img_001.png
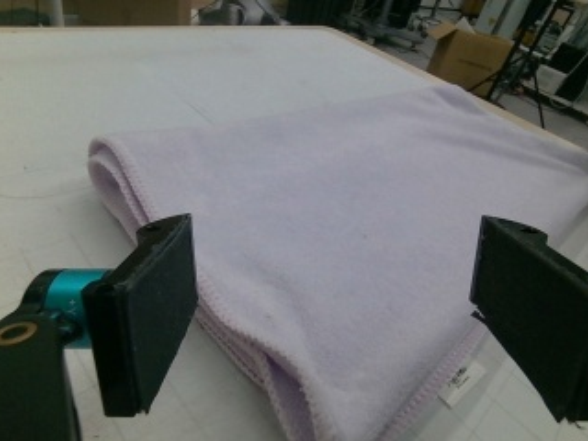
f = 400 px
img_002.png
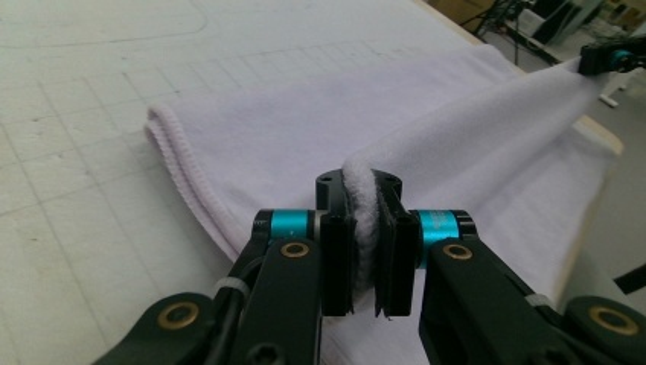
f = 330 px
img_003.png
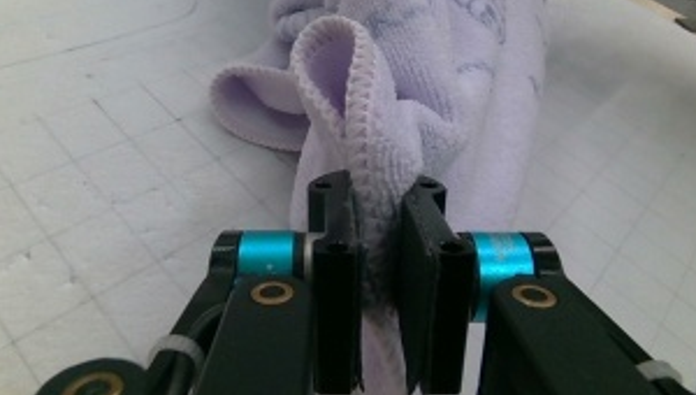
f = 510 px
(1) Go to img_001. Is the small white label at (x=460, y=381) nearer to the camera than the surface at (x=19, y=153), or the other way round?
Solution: The small white label at (x=460, y=381).
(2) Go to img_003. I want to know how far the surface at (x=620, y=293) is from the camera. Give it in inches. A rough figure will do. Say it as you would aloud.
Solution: Seven inches.
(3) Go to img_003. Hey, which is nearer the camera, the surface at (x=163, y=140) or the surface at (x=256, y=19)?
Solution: The surface at (x=163, y=140).
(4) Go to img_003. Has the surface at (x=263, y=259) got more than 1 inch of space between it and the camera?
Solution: Yes.
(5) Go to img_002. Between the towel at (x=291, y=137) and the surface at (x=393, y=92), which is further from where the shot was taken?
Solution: The surface at (x=393, y=92).
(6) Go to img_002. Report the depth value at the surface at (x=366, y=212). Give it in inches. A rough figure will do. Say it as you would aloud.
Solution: Four inches.
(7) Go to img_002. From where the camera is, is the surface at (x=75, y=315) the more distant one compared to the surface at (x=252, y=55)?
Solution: No.
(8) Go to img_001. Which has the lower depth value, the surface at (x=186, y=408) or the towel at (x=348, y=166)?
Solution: The surface at (x=186, y=408).
